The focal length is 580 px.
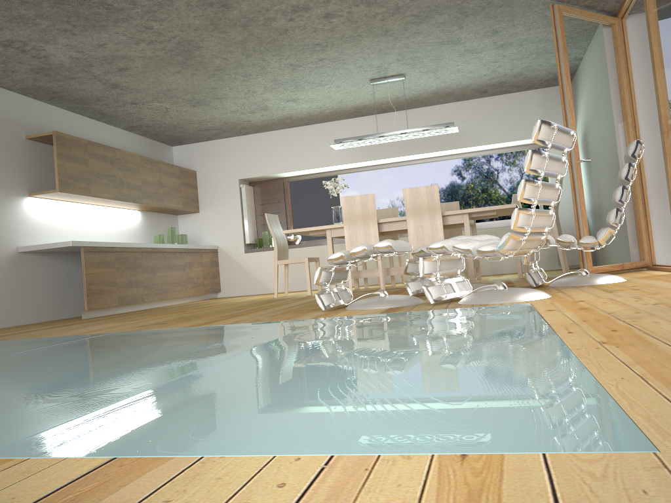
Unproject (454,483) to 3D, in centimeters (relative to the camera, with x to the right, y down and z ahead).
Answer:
(15, 31, 72)

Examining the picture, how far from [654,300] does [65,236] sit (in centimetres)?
608

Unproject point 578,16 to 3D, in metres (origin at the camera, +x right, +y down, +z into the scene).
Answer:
(2.20, -1.97, 5.26)

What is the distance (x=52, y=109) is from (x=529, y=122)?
19.7ft

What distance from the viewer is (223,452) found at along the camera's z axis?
94cm

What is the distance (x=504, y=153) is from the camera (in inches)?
329

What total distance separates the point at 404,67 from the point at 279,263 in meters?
2.67

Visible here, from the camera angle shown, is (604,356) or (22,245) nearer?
(604,356)

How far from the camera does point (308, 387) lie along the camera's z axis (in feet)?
4.58

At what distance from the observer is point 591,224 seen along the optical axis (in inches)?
199

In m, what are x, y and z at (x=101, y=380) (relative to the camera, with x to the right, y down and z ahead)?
(-0.72, 0.45, 1.80)

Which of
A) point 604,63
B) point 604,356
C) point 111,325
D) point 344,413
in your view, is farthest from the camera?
point 604,63

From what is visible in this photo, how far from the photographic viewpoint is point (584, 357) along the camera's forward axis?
4.75 ft

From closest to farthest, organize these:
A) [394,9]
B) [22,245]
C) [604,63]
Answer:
[394,9]
[604,63]
[22,245]

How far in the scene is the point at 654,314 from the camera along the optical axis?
215 cm

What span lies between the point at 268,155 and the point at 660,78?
5.55 m

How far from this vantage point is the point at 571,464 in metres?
0.75

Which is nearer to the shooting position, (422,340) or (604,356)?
(604,356)

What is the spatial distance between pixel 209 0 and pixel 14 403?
3757mm

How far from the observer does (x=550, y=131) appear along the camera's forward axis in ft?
10.4

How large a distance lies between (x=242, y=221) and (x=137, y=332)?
541 cm

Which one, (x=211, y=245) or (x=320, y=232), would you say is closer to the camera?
(x=320, y=232)

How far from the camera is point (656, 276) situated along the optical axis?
4.41 metres
